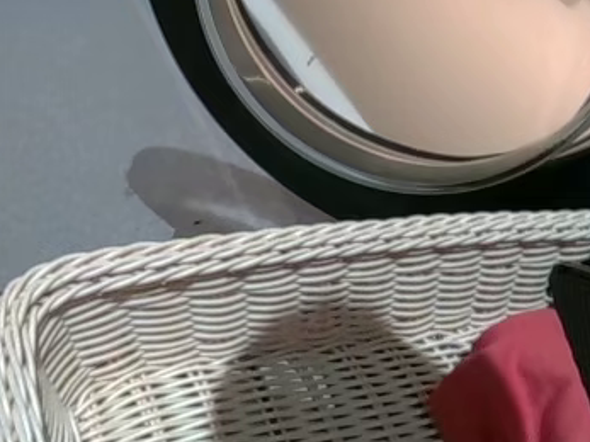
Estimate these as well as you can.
Query: Judging from the image, how far is the surface at (113, 390) from the surface at (374, 167) (metres)?
Result: roughly 0.242 m
Query: Report the depth value at the surface at (301, 283). Measure in metres.
Result: roughly 0.266 m
Query: I'm trying to figure out if the surface at (203, 334) or the surface at (19, 124) is closer to the camera. Which?
Result: the surface at (203, 334)
Query: need distance the surface at (165, 388) to the surface at (19, 124)
Measure in metres.
Result: roughly 0.656 m
